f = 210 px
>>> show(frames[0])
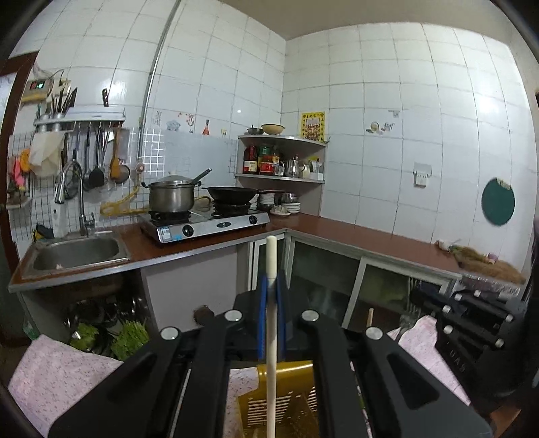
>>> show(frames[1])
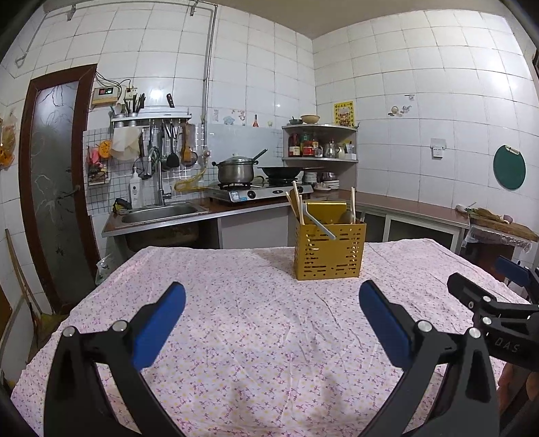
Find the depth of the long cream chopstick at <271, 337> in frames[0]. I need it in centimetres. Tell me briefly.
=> 10.8 centimeters.
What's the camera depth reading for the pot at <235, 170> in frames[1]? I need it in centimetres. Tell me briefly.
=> 129.7 centimeters.
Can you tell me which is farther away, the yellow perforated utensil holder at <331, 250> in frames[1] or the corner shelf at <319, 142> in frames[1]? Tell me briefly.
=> It's the corner shelf.
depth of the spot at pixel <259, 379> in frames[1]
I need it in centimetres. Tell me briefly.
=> 20.3 centimeters from the camera.
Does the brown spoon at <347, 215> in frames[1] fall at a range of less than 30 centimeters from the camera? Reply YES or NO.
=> NO
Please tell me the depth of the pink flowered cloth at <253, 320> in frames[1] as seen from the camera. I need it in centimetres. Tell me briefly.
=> Maybe 31.7 centimeters.
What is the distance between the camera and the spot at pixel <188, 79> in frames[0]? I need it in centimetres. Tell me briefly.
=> The depth is 111.4 centimeters.
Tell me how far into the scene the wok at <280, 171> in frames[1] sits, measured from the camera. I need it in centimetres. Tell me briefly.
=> Looks like 153.0 centimeters.
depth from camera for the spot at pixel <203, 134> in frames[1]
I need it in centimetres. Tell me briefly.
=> Around 146.5 centimeters.
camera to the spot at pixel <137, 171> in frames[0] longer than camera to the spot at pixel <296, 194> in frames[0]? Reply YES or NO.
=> NO
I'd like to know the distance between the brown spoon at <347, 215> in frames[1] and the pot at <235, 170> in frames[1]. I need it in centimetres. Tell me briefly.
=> It's about 95.5 centimeters.
